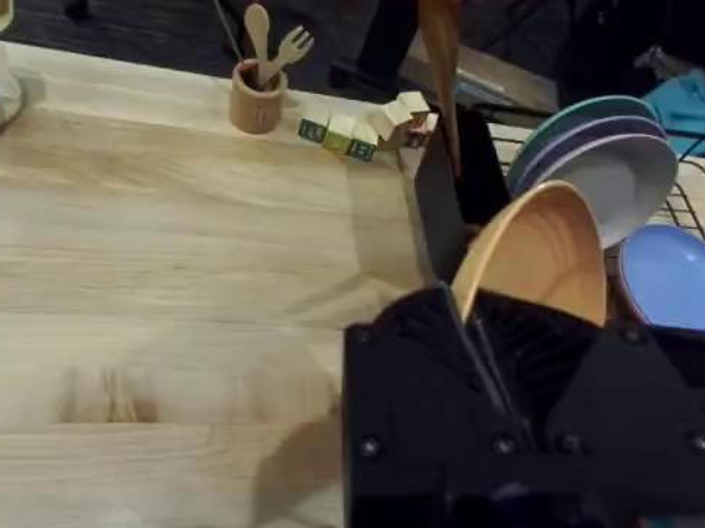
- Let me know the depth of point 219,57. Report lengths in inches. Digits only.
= 74.5
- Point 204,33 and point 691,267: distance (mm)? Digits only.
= 1792
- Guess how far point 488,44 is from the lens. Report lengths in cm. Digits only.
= 231.5
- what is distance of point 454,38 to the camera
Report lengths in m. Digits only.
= 0.484
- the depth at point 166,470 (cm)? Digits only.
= 42.0
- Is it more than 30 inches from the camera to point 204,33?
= Yes.
